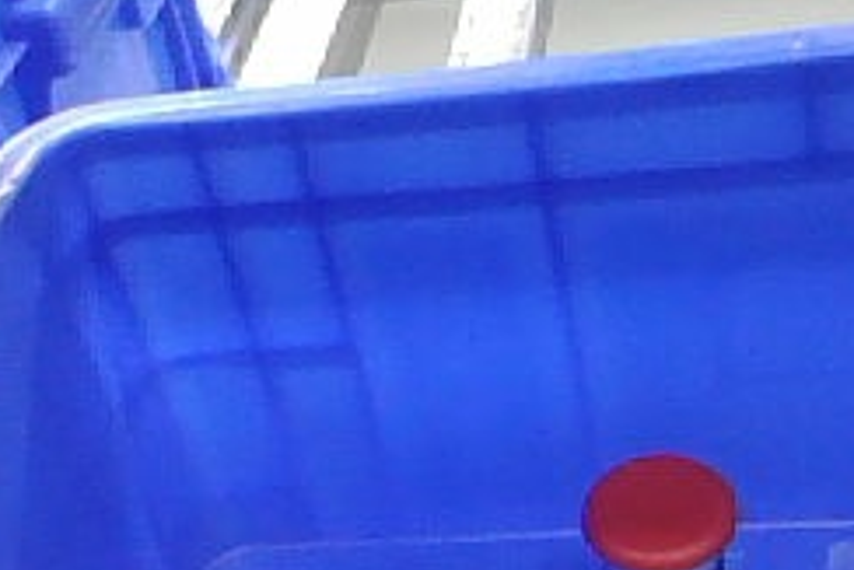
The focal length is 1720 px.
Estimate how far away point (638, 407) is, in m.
0.498
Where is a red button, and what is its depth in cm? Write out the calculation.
Pixel: (659, 512)
Edge pixels: (586, 515), (736, 515)
Size in the image = 736 - 586 = 150 px
Actual size ≈ 3.7 cm
Distance from the camera = focal length * actual size / size in the image = 1720 * 3.7 / 150 = 42.4 cm
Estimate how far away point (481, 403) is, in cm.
50.7
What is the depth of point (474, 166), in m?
0.457
